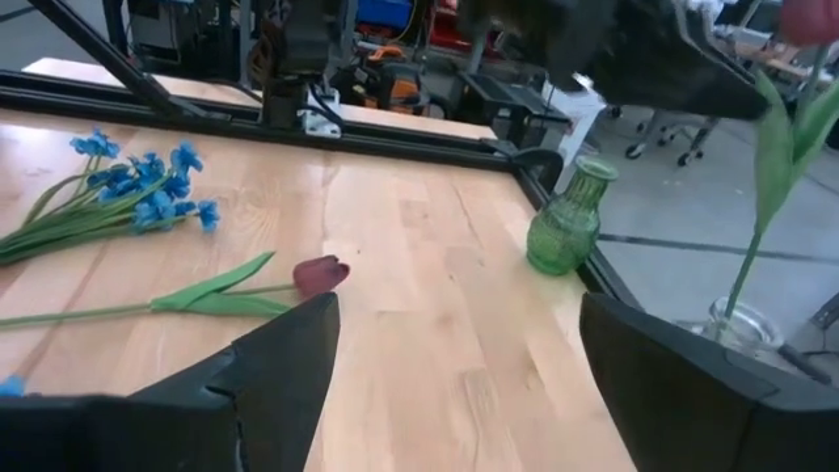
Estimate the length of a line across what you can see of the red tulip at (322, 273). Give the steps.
Real size ≈ 4.8 cm
Edges: (294, 284), (347, 265)
Apparent size = √((347 − 294)² + (284 − 265)²) = 56 px
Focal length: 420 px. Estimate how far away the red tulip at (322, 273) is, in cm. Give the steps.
Depth = focal length × real size ÷ apparent size = 420 × 4.8 ÷ 56 = 36.0 cm
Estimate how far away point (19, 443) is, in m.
0.035
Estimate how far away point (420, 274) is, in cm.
44.2
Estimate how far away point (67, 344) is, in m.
0.295
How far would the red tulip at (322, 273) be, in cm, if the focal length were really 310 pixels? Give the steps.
Depth = focal length × real size ÷ apparent size = 310 × 4.8 ÷ 56 = 26.6 cm
